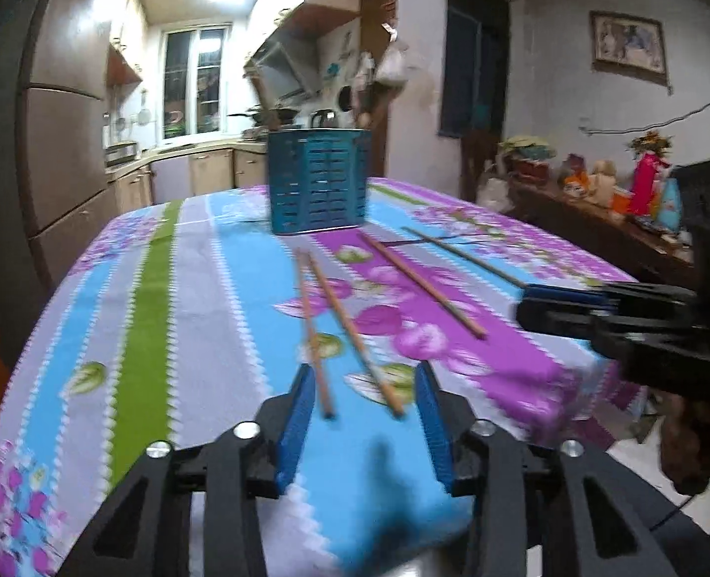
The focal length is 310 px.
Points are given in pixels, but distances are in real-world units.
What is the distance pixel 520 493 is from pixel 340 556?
0.274ft

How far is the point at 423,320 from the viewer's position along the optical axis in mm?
232

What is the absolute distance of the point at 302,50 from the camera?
1.702 meters

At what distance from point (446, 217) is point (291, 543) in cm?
48.8

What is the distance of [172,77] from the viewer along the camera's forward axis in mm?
2219

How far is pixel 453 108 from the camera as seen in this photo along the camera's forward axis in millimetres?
1603

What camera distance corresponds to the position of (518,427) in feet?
0.460

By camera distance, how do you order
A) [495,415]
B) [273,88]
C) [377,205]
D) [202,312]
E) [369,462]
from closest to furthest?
[369,462], [495,415], [202,312], [377,205], [273,88]

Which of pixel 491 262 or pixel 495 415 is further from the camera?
pixel 491 262

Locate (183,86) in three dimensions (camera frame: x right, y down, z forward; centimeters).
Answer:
(-186.4, -218.9, 235.4)

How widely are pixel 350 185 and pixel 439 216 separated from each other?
177 millimetres

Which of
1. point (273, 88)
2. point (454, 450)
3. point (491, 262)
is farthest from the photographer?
point (273, 88)

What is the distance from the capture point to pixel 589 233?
774 mm

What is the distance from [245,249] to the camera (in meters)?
0.345

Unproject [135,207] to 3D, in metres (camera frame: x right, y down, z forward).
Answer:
(-1.327, -0.499, 1.445)

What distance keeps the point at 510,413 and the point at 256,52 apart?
2.919 m

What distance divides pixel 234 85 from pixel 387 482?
363.3cm

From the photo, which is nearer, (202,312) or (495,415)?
(495,415)

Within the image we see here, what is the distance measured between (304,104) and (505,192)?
5.562ft

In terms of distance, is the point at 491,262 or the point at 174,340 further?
the point at 491,262

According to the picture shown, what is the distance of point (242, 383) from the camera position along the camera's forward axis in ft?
0.552

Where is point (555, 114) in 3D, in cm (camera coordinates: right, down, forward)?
(148.4, -133.2, 164.8)

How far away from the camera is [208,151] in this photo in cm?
242.7
